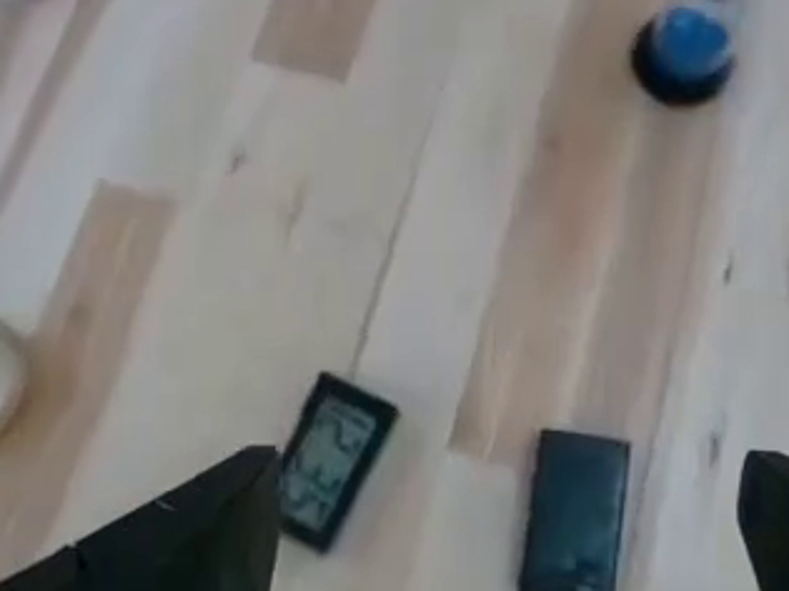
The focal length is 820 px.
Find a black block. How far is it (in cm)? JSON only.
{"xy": [579, 519], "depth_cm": 30.3}
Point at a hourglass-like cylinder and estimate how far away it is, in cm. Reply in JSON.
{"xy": [700, 16], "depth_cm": 34.5}
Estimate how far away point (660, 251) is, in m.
0.346
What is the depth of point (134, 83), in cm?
36.6
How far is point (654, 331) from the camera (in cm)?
33.8
